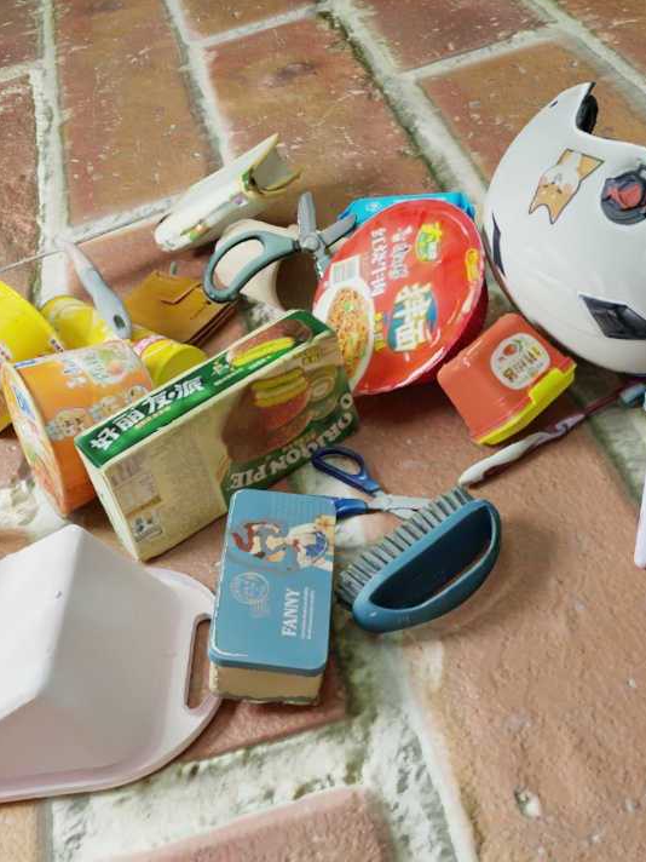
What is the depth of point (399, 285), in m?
0.99
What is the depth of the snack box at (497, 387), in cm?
93.7
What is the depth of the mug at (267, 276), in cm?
118.5
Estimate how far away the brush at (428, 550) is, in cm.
82.9
